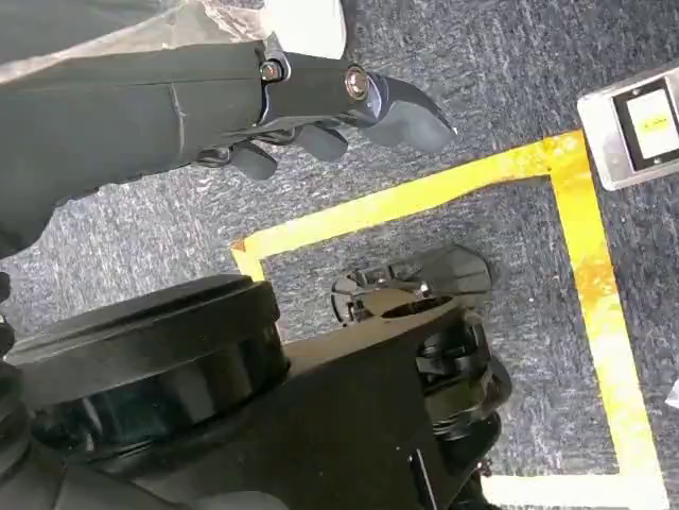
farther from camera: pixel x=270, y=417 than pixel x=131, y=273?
no

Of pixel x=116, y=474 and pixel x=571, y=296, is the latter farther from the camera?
yes

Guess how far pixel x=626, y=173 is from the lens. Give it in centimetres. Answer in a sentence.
I'd estimate 56.4 cm.

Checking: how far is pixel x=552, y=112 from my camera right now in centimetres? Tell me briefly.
Estimated at 58.7 cm.

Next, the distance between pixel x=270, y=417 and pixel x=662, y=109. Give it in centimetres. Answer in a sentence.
They're about 59.9 cm apart.

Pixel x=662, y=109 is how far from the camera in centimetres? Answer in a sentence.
That's 54.3 cm.

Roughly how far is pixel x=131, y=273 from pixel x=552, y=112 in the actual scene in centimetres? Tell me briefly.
Around 79.3 cm.

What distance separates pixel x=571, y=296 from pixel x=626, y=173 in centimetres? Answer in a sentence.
It comes to 16.7 cm.

